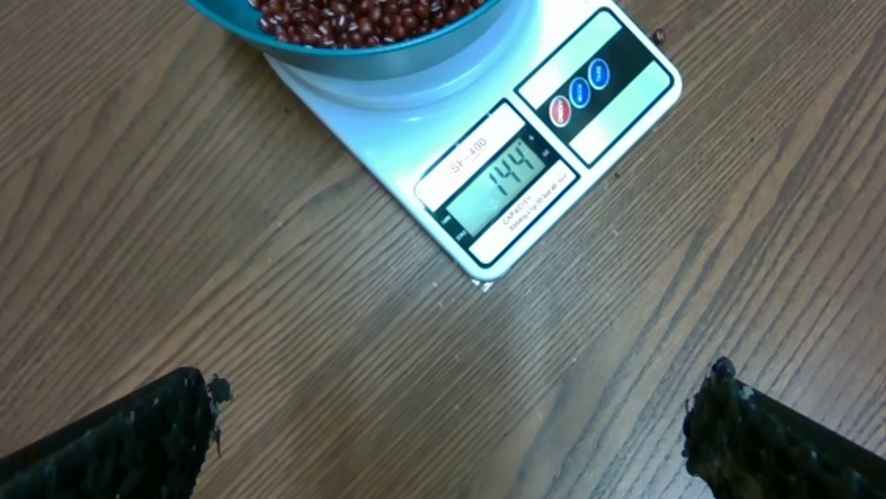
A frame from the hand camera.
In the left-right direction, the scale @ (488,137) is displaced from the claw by 1.4 centimetres right.
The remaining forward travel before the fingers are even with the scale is 17.6 centimetres.
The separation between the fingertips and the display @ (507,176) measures 16.9 centimetres.
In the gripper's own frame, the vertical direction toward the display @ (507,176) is down.
